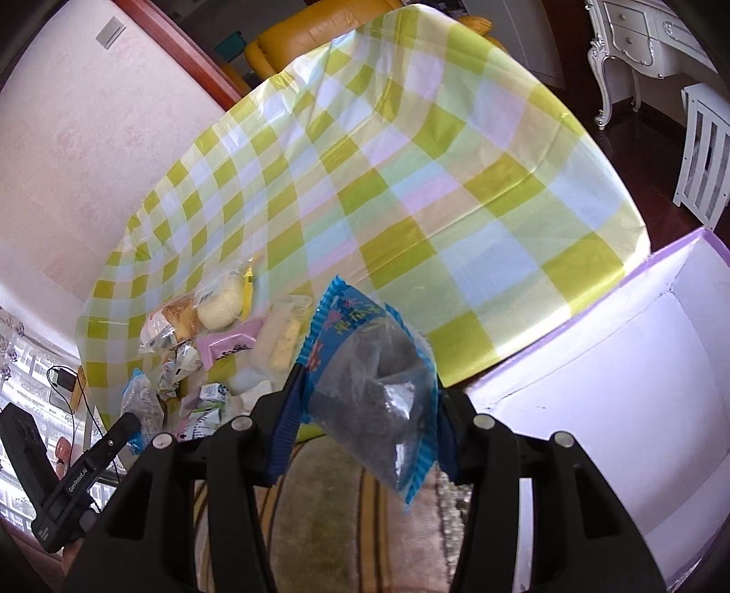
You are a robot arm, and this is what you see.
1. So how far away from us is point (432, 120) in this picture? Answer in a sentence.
The distance between the camera and point (432, 120) comes out to 264mm.
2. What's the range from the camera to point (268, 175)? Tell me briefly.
Along the camera's viewing axis, point (268, 175) is 464mm out.
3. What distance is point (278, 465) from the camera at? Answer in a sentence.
From where the picture was taken, point (278, 465) is about 73mm away.
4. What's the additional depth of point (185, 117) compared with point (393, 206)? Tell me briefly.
The difference in camera distance, point (185, 117) minus point (393, 206), is 300mm.
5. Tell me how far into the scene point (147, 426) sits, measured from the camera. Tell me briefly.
Point (147, 426) is at a depth of 174mm.
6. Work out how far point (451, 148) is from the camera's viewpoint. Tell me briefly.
The estimated depth of point (451, 148) from the camera is 252mm.
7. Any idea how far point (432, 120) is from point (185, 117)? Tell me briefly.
From point (432, 120) to point (185, 117) it is 742mm.
